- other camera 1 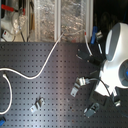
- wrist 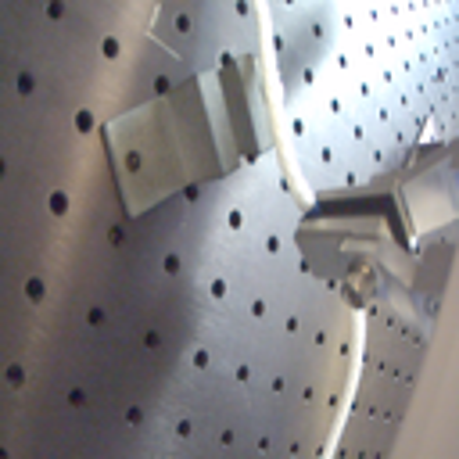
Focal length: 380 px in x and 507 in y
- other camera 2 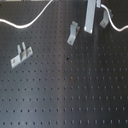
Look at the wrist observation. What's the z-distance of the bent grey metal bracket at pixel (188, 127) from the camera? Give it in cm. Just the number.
14.0
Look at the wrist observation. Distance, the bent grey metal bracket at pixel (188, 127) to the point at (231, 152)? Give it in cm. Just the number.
1.9
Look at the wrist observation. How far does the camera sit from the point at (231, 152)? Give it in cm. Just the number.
13.4
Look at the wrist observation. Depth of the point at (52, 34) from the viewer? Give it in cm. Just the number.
12.0
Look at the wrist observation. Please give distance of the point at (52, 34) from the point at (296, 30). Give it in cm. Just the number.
12.7
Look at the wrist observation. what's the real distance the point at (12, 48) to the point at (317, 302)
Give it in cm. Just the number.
17.4
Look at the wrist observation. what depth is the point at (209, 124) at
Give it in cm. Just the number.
12.9
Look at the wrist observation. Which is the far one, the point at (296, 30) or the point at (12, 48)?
point at (296, 30)
